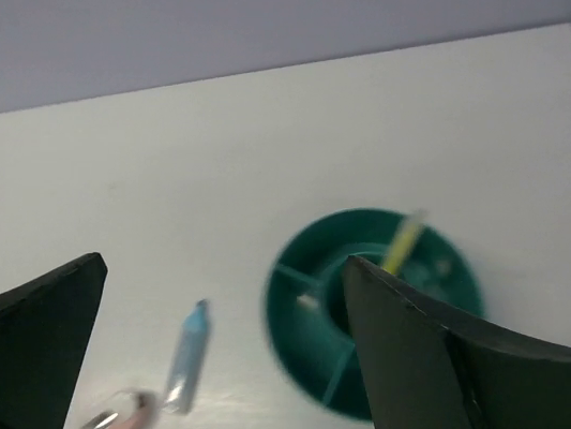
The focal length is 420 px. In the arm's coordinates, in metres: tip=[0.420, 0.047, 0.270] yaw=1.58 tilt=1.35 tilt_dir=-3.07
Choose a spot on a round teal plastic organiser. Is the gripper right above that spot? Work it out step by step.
Round teal plastic organiser: pixel (307, 327)
Where the gripper would land: (297, 347)
Error right in the image: about 0.008 m
Error up in the image: about 0.016 m
Image right, in the arm's axes = (cos(yaw), sin(yaw)) = (cos(1.58), sin(1.58)) = (-0.009, 1.000)
Image up, in the arm's axes = (-sin(yaw), cos(yaw)) = (-1.000, -0.009)
Move = error right * image right + error up * image up = 0.008 * (-0.009, 1.000) + 0.016 * (-1.000, -0.009) = (-0.016, 0.008) m
New position = tip + move = (0.420, 0.047) + (-0.016, 0.008) = (0.404, 0.055) m
Length of the move = sqrt((-0.016)^2 + 0.008^2) = 0.018 m
Lined up (within 0.02 m)? 0.018 < 0.02, so yes
